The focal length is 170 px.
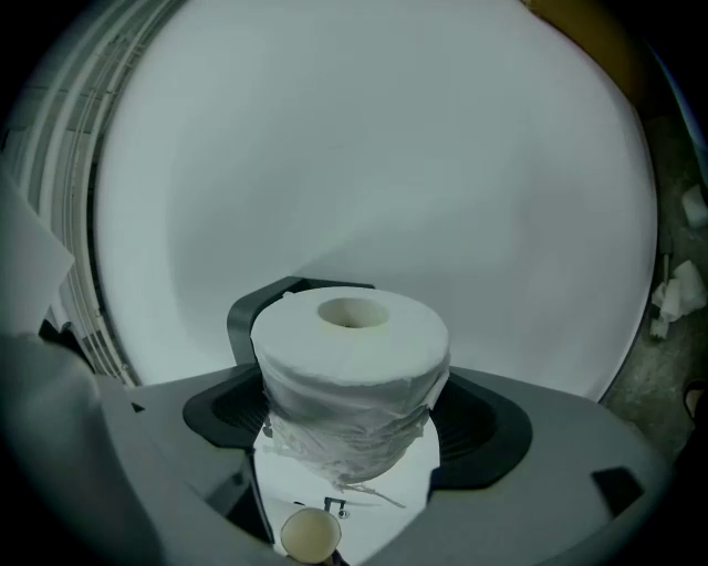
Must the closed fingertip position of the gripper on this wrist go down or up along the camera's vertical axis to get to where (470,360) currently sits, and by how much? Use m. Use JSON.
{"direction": "down", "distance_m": 0.043}

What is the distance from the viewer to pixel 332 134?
5.29 inches

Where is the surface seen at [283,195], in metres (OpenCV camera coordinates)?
(-0.073, -0.091, 0.157)

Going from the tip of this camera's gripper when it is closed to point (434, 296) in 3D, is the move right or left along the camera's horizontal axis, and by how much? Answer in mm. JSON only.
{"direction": "right", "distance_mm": 88}

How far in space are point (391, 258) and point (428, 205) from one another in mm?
62

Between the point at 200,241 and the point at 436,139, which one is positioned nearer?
the point at 436,139

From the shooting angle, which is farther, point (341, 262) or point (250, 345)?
point (341, 262)

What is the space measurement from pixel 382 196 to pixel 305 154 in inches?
3.59

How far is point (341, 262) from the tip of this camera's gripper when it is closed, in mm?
93

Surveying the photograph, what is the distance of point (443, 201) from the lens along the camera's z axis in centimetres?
13.6

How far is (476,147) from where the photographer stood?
0.380ft

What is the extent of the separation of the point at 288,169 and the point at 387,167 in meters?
0.10

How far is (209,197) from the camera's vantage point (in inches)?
6.61

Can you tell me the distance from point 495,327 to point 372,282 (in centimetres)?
15.3

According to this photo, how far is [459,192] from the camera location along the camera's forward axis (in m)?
0.13

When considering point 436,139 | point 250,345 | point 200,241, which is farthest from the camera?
point 200,241

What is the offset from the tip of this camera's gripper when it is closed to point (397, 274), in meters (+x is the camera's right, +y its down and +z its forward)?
(0.050, -0.060, 0.053)

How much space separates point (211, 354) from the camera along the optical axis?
235 mm

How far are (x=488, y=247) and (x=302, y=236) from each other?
0.618 ft

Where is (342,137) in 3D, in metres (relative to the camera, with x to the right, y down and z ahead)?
(-0.011, -0.143, 0.134)

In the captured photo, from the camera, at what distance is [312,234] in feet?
0.53

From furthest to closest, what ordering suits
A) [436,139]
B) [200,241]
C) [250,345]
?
[200,241]
[436,139]
[250,345]

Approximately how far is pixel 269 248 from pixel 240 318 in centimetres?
10.1

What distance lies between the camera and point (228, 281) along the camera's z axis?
19.3 cm

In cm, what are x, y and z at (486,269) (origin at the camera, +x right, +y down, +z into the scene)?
(13.4, -1.3, 14.2)

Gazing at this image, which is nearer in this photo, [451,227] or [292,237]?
[451,227]

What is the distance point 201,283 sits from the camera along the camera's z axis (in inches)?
7.91
